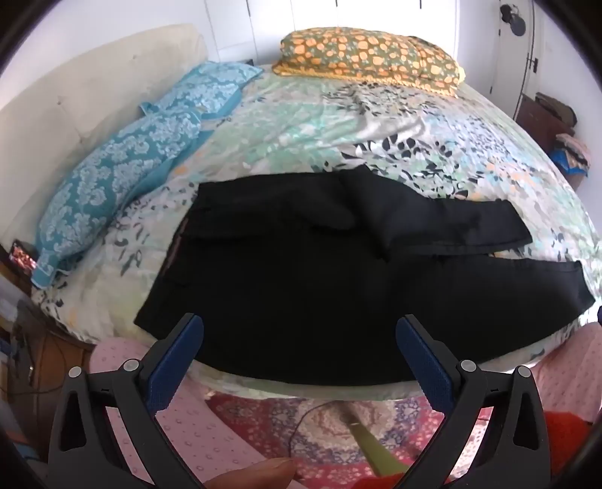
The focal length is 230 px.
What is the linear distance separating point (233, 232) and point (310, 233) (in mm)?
129

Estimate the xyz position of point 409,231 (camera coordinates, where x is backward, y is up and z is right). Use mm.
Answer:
(-321, 27, 167)

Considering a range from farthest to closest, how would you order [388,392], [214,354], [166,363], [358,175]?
[358,175] > [214,354] > [388,392] > [166,363]

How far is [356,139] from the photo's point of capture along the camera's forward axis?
55.7 cm

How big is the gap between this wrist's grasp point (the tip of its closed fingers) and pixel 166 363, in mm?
79

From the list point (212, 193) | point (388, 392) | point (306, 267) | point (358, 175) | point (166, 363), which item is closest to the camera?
point (166, 363)

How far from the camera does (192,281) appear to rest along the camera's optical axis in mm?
336

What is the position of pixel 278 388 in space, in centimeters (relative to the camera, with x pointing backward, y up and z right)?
(-25.0, -17.2, -2.4)

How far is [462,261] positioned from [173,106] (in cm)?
108.6

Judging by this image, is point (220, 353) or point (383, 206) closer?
point (220, 353)

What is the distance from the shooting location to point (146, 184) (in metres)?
0.507

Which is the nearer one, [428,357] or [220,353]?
[428,357]

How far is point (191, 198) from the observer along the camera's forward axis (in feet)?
1.596

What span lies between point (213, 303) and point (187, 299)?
4.4 cm

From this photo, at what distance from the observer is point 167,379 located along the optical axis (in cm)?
6.7

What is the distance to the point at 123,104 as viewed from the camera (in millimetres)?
593

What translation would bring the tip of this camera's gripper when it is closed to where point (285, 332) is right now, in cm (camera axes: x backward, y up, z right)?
(-15.1, -7.1, -1.6)

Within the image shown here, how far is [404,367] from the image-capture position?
237 millimetres

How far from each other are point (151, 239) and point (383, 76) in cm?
117.0

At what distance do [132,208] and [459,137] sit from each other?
0.976m

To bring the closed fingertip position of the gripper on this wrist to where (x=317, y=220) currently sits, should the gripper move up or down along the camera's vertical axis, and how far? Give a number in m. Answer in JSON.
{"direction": "up", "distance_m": 0.079}

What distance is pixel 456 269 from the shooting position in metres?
0.299

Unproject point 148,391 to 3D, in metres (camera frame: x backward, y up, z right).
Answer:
(-0.054, -0.047, -0.050)

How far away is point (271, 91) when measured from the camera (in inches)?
34.33

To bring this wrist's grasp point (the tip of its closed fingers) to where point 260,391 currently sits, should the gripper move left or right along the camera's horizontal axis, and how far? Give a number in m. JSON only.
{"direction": "left", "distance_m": 0.047}

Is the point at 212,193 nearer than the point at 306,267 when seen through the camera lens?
No

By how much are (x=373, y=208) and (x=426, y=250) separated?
0.103 m
